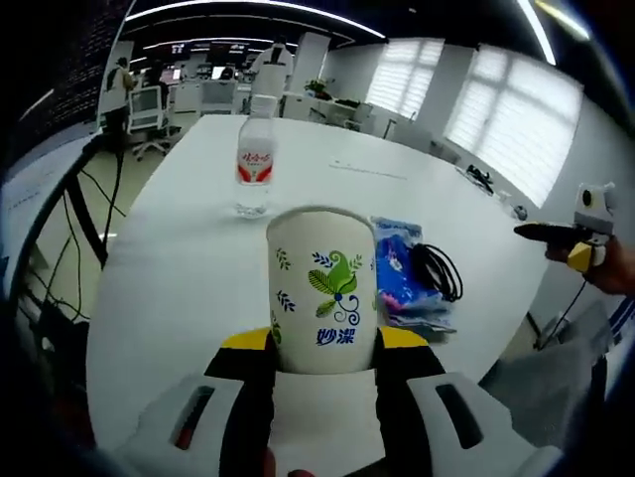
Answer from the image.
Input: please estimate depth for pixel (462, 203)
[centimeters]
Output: 70.4
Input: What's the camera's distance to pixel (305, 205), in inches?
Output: 14.6
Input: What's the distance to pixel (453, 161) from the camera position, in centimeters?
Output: 225.7
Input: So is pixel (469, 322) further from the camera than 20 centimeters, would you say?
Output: Yes.
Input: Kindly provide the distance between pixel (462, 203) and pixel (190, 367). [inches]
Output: 36.2
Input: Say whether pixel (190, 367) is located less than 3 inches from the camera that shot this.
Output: No.
